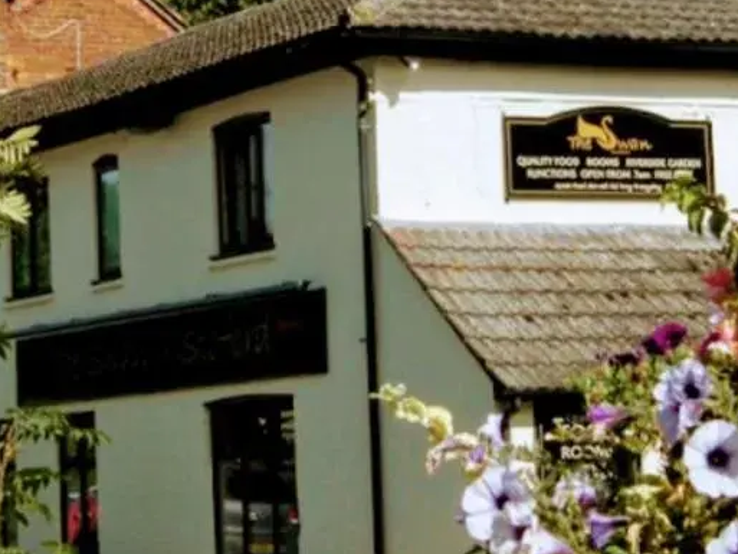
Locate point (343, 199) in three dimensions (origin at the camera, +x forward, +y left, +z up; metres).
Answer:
(23.33, 0.27, 0.80)

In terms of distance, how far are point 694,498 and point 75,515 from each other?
25.2 metres

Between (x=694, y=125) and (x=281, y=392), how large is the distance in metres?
5.31

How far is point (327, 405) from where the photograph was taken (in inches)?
921

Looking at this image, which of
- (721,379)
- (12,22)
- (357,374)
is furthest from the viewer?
(12,22)

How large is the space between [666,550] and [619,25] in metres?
20.9

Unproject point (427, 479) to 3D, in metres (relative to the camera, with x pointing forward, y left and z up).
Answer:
(21.50, -0.55, -1.90)

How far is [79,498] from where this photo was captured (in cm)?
2829

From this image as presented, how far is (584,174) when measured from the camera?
2421cm

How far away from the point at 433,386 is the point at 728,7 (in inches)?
262

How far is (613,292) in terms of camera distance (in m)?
22.7

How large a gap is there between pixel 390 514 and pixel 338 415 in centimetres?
138

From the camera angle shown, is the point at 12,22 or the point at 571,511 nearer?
the point at 571,511

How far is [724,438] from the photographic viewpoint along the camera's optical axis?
3.55 m

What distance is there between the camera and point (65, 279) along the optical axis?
28793 mm

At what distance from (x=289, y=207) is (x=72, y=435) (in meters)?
18.5

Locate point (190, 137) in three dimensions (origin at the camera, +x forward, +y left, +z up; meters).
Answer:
(26.13, 2.05, 1.60)

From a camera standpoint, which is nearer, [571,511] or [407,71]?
[571,511]

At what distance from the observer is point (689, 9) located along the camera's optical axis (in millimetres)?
25398

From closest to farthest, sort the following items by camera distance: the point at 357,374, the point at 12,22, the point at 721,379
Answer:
the point at 721,379, the point at 357,374, the point at 12,22

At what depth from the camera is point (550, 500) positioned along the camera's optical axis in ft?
13.3

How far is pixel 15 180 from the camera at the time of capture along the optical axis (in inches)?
242
